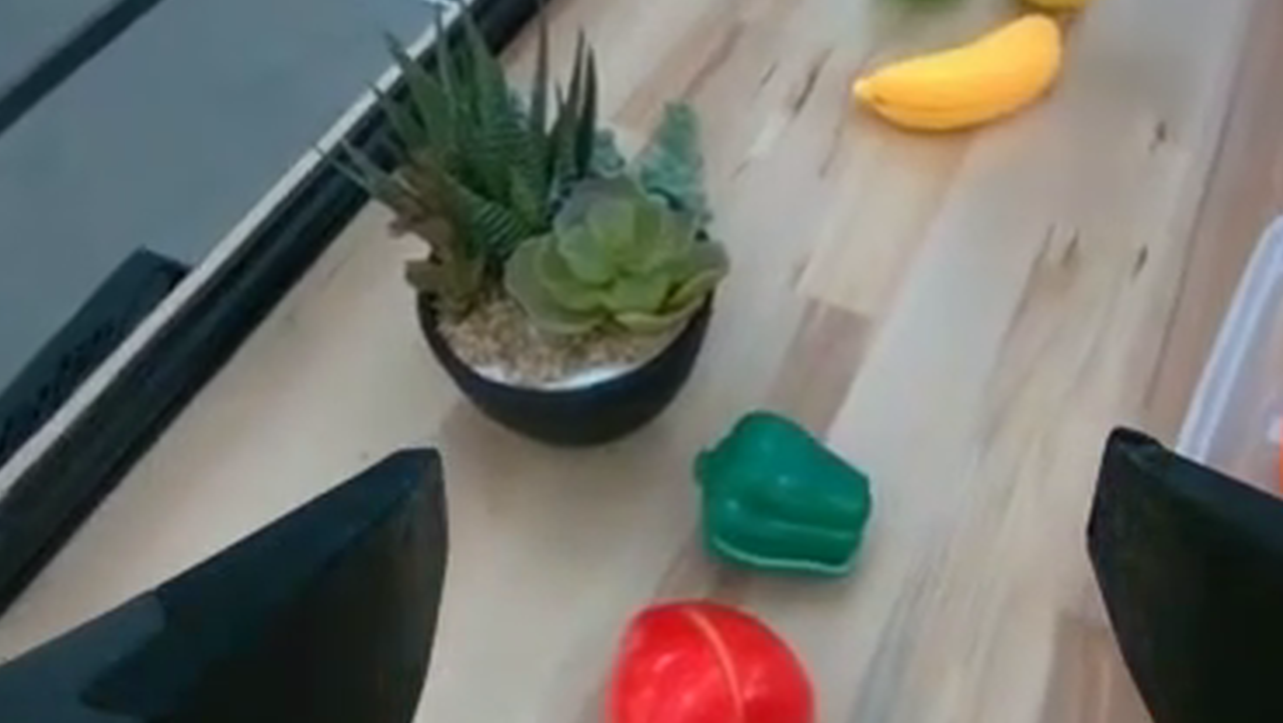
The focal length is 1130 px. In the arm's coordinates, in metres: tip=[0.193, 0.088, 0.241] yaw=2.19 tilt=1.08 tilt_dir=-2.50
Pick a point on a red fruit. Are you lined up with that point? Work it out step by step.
Red fruit: at (704, 700)
Where the gripper would land, going straight down: below the picture
Gap right in the picture ≈ -0.006 m
Gap up in the picture ≈ 0.062 m
Picture right, in the arm's axes = (cos(yaw), sin(yaw)) = (cos(2.19), sin(2.19)) = (-0.580, 0.814)
Picture up, in the arm's axes = (-sin(yaw), cos(yaw)) = (-0.814, -0.580)
Move = gap right · picture right + gap up · picture up = -0.006 · (-0.580, 0.814) + 0.062 · (-0.814, -0.580) = (-0.047, -0.041) m
Target = tip + move = (0.193, 0.088) + (-0.047, -0.041) = (0.146, 0.047) m
Distance to move = √((-0.047)² + (-0.041)²) = 0.062 m
Lined up (within 0.02 m)? 0.062 ≥ 0.02, so no
